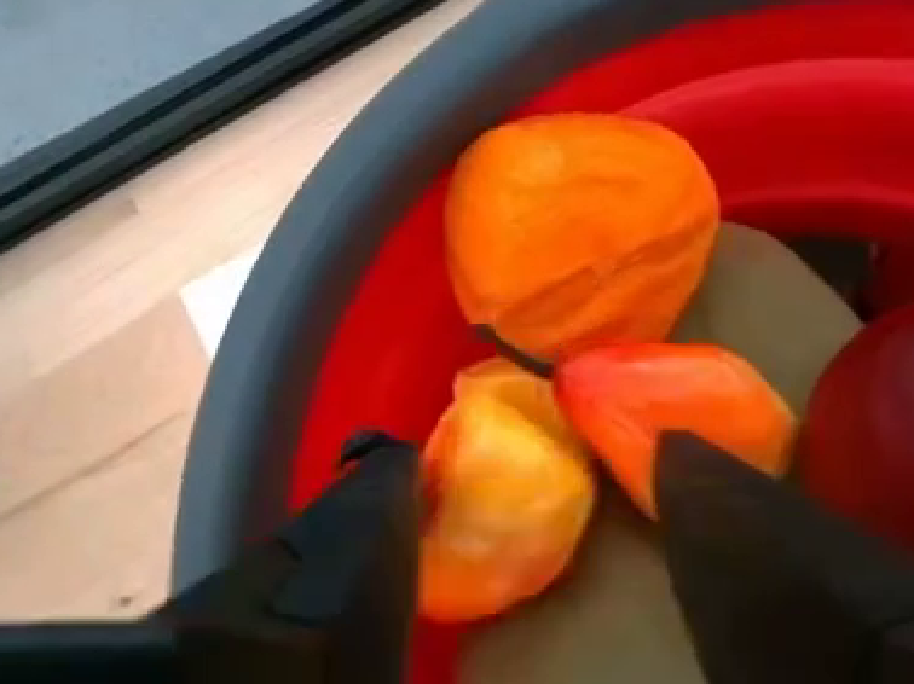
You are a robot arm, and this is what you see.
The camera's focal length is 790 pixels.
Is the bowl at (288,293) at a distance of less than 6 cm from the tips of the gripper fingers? yes
